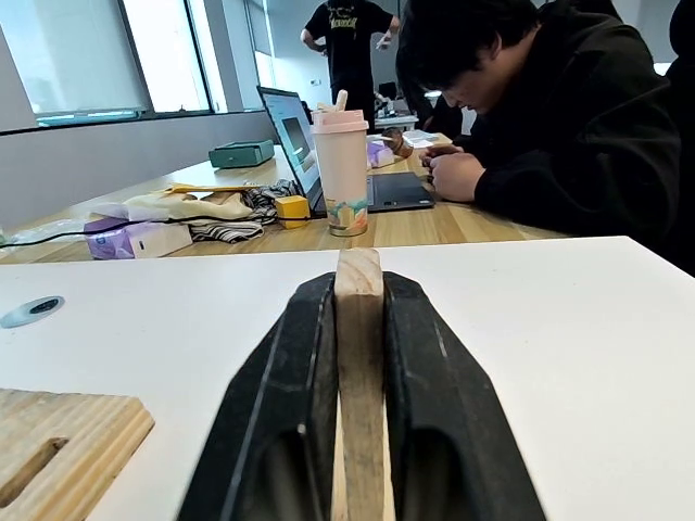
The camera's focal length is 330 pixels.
How far does the camera sit from the crossbar at (358, 327)? A rough figure will do. -> 3 in.
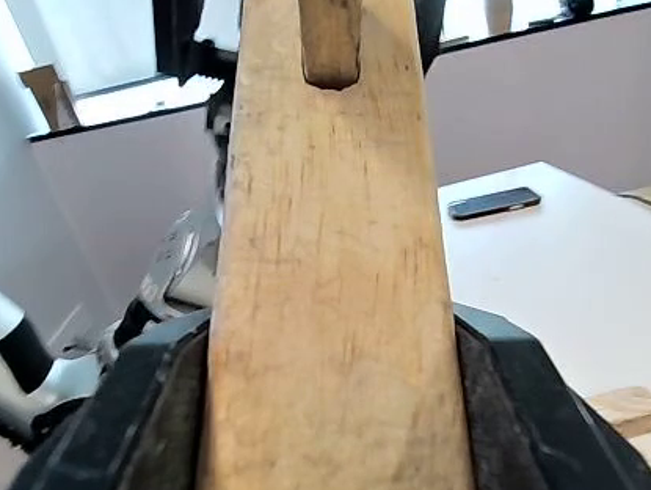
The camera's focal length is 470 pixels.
How far does the camera sit from the dark phone at (498, 200)? A rough figure will do. -> 36 in.
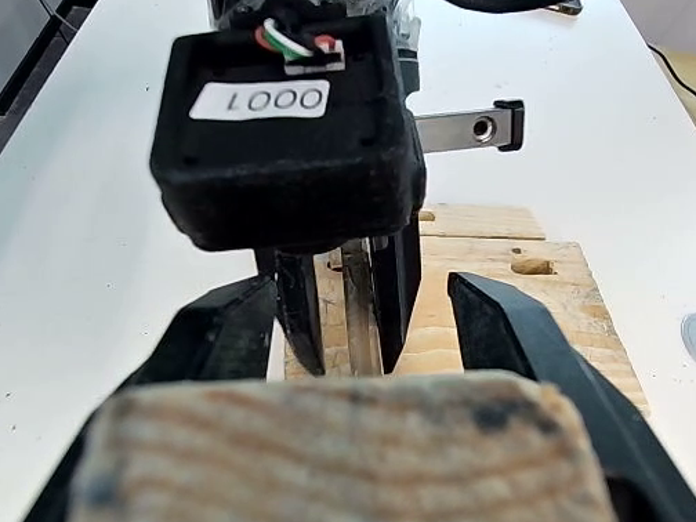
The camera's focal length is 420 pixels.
How far does the camera sit from the held leg at (333, 479)? A rough figure will do. -> 2 in.
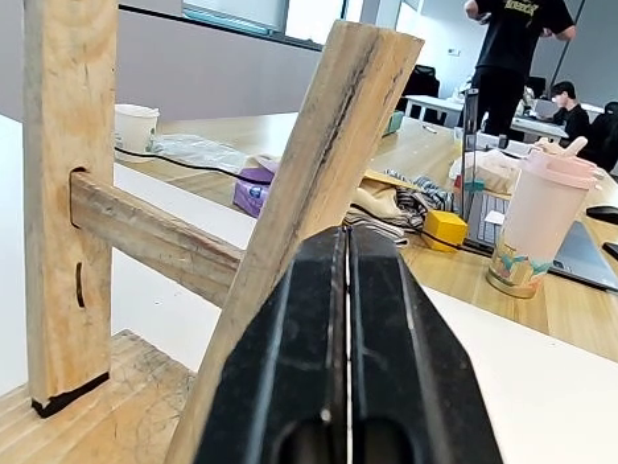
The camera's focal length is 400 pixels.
How far does the camera sit from the pink cup at (530, 218)? A rough figure will do. -> 17 in.
